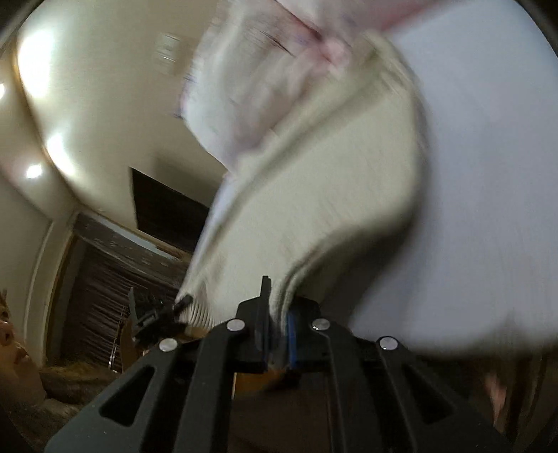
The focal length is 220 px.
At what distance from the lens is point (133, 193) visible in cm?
112.5

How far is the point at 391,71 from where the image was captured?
212 mm

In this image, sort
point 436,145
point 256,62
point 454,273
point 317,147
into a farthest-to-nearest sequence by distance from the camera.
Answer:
point 256,62 → point 317,147 → point 436,145 → point 454,273

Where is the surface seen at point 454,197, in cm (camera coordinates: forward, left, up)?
(10.6, -11.3, 1.9)

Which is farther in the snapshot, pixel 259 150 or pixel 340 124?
pixel 259 150

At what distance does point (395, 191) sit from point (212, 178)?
42.51 inches

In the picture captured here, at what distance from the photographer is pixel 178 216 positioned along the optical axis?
119.6 cm

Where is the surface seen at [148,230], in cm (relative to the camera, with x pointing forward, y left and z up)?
(151.4, 103.7, -2.5)

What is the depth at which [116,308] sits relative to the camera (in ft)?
7.86

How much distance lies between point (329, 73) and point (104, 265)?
3832 millimetres

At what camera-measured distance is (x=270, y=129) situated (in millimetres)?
501

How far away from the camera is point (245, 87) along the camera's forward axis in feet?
1.39

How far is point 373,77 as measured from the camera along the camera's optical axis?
24.7 centimetres

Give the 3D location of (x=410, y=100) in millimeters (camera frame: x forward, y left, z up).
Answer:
(174, -140, 136)

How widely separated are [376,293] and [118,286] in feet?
12.02

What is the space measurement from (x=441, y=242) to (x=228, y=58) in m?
0.52

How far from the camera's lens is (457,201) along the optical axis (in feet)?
0.33

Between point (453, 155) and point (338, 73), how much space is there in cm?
33.0

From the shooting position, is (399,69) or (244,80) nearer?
(399,69)

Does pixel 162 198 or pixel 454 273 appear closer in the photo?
pixel 454 273

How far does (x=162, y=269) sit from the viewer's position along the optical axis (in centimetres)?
303.1

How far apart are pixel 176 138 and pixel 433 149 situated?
39.41 inches

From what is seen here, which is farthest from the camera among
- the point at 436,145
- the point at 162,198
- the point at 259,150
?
the point at 162,198
